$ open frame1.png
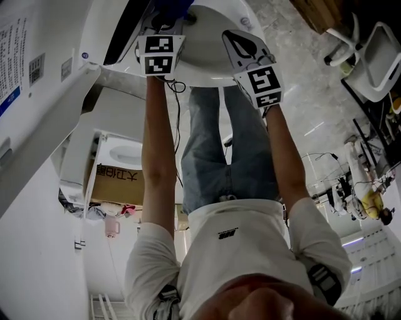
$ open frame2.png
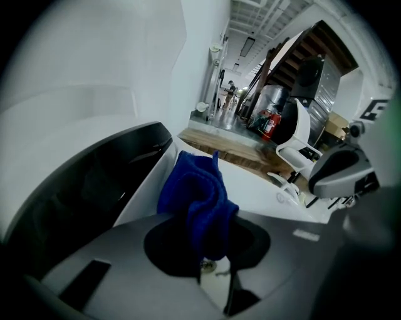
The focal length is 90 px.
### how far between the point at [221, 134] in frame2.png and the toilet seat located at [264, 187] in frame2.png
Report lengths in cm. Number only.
100.6

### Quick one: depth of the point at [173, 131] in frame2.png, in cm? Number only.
74.6

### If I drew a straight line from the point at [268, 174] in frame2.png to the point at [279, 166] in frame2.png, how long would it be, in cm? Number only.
27.5

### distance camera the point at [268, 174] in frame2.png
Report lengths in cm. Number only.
92.0

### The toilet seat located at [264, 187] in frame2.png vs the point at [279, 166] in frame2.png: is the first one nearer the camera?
Yes

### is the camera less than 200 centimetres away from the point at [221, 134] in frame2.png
Yes

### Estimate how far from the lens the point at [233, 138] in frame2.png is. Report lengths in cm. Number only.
112.4

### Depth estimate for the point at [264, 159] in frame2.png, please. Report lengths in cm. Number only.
95.6

